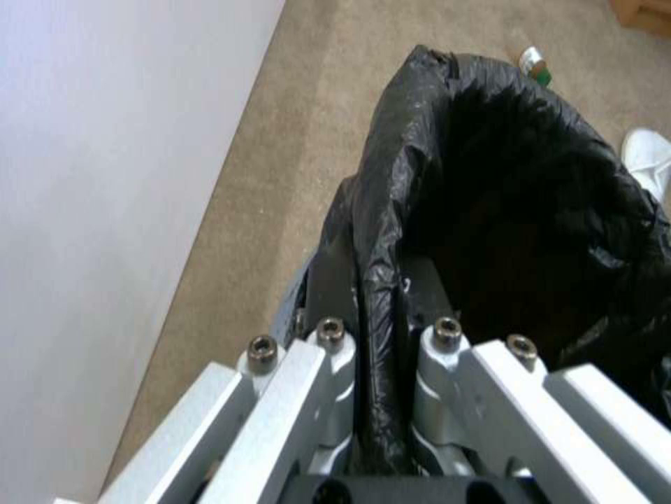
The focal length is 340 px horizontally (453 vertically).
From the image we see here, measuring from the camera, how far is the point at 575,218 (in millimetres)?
189

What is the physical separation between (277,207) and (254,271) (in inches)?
4.36

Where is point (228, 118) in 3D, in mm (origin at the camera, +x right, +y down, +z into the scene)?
(-201, -188, 638)

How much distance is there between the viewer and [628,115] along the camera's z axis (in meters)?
0.939

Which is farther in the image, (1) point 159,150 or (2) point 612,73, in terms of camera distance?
(2) point 612,73

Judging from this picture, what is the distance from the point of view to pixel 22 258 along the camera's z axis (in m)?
0.259

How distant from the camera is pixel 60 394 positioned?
31.6cm

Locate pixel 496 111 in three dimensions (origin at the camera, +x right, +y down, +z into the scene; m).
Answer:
(0.068, -0.045, 0.144)

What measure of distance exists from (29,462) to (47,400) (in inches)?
1.51

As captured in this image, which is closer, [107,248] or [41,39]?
[41,39]

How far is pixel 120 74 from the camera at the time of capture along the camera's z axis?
336 millimetres

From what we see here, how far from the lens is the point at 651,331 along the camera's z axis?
19.2 centimetres

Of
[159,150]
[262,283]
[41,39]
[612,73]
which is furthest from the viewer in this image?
[612,73]

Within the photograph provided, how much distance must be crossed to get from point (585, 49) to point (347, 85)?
32.06 inches

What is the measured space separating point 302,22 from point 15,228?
0.811 meters

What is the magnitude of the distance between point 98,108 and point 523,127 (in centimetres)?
34.9

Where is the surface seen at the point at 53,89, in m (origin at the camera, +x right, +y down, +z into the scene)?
(-0.221, -0.096, 0.265)

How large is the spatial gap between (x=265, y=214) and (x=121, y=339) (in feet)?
0.942

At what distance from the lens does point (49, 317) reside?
0.292 metres

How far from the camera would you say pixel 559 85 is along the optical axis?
3.144ft

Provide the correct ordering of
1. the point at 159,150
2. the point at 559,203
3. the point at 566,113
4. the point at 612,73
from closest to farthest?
1. the point at 566,113
2. the point at 559,203
3. the point at 159,150
4. the point at 612,73

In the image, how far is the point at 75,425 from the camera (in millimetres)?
342
